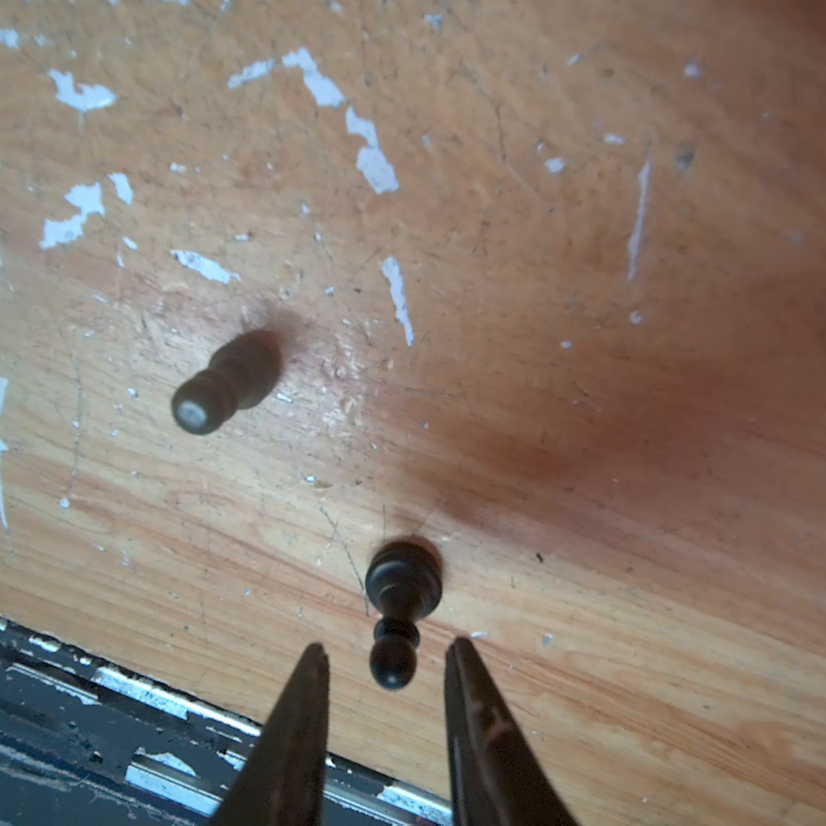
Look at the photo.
How far should I advance the hand so its fingertips are level with the small black pawn at (402, 583) (millimetres)? Just the number.
27
Sideways move to line up with the small black pawn at (402, 583), please. Report lengths in millimetres. Just the number. Use signs: + is left.
-2
